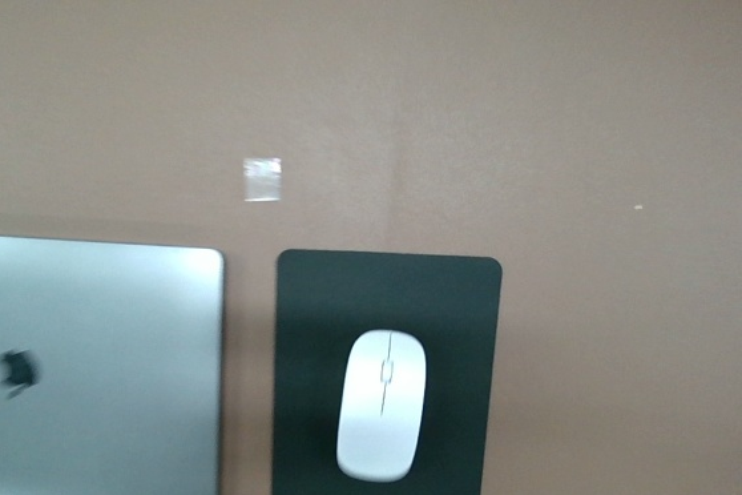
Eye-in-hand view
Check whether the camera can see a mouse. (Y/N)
Y
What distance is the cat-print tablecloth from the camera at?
Cat-print tablecloth not found
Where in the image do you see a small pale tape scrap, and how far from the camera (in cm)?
(x=262, y=177), 37 cm
